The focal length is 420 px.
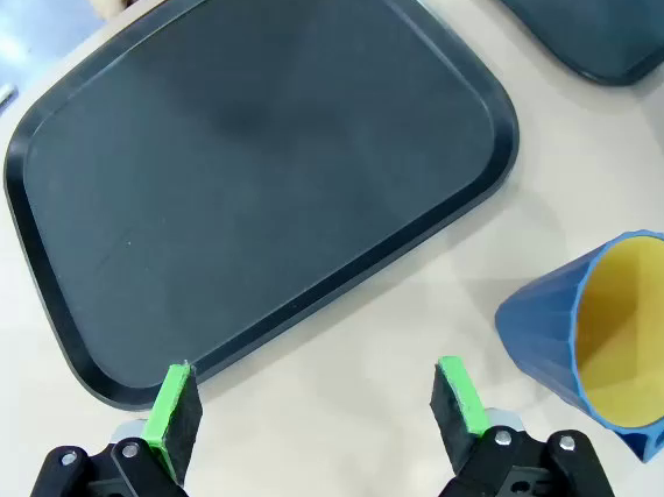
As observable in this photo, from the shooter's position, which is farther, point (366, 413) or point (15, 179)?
point (15, 179)

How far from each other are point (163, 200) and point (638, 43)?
0.402 metres

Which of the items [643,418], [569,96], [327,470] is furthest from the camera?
[569,96]

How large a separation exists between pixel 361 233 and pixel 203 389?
14.1 centimetres

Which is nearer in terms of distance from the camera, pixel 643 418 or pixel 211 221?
pixel 643 418

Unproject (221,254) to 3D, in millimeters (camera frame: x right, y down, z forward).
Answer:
(-69, 4, 258)

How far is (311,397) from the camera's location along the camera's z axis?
0.246m

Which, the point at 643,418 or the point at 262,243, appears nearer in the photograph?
the point at 643,418

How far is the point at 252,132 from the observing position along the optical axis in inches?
10.56

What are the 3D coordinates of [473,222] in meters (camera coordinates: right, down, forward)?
(0.088, -0.016, 0.254)

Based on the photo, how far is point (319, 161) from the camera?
262 mm

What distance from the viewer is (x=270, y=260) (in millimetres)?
255

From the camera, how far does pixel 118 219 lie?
26.7cm

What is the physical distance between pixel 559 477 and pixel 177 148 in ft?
0.912

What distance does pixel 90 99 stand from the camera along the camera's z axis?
0.931 feet

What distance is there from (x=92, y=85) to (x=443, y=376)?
12.89 inches

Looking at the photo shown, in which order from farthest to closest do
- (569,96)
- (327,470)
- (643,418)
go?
1. (569,96)
2. (327,470)
3. (643,418)

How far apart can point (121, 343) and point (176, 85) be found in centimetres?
18.7

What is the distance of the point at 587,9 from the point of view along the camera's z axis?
0.267 meters

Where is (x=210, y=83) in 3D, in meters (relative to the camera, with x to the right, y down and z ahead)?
(-0.086, -0.118, 0.276)

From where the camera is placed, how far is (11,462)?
0.823 ft

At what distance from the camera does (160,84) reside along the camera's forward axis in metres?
0.280

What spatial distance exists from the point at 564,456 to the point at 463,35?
0.281m
